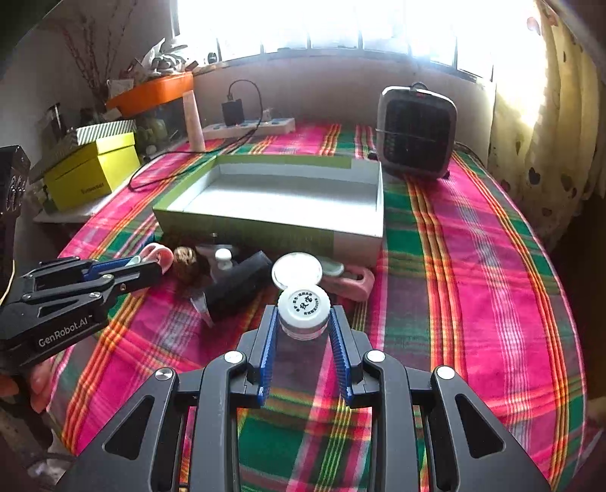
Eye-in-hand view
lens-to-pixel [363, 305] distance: 170 millimetres
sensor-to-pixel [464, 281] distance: 174 millimetres
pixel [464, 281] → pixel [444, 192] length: 168 millimetres
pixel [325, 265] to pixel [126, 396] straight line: 190 millimetres
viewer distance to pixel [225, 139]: 504 millimetres
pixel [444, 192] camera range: 283 millimetres
